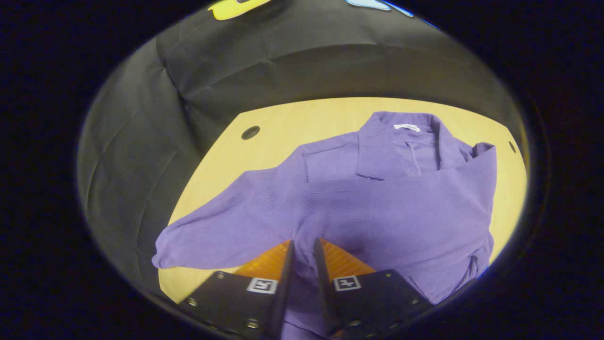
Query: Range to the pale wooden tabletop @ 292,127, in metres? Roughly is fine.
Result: 0.36
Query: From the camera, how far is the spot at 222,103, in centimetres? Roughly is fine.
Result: 59
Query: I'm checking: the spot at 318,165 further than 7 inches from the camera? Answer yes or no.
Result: Yes
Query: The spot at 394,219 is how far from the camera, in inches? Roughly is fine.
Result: 6
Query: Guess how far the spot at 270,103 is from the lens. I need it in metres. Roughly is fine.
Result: 0.53
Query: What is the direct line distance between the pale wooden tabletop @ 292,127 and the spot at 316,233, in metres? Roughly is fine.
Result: 0.28
